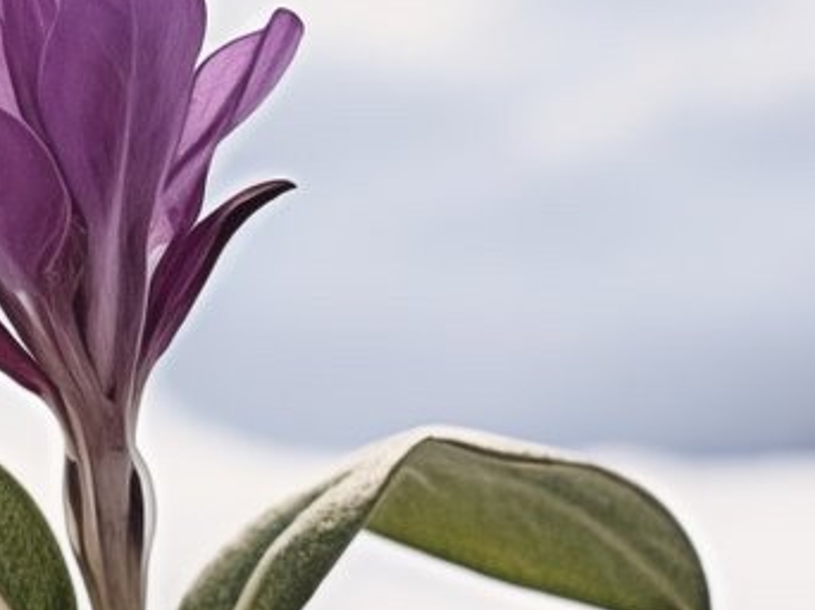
What's the depth of the green leaf near (439,523) in this frame?
332 mm

What's the distance to the purple flower from the camera position?
306 mm

how far away is the purple petal near (120,103) from the camera in this shot
305 mm

Quick one: depth of the spot at pixel (79,117)?
305 mm

I'd like the distance from the camera to the spot at pixel (499,544).
329 mm

